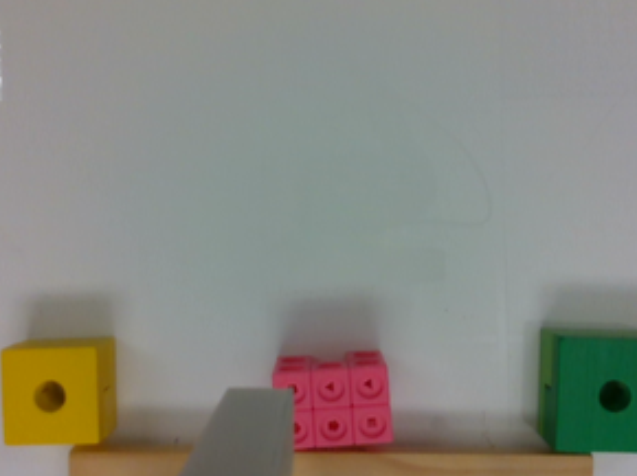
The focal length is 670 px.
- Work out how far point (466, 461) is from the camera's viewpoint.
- Looks like 36.1 cm.
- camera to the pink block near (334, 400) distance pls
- About 34.0 cm from the camera.
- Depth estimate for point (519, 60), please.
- Roughly 36.9 cm from the viewpoint.
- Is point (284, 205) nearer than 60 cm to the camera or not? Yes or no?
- Yes.
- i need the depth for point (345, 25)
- Its depth is about 36.9 cm.
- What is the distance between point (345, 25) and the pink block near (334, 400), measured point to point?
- Best guess: 20.1 cm.
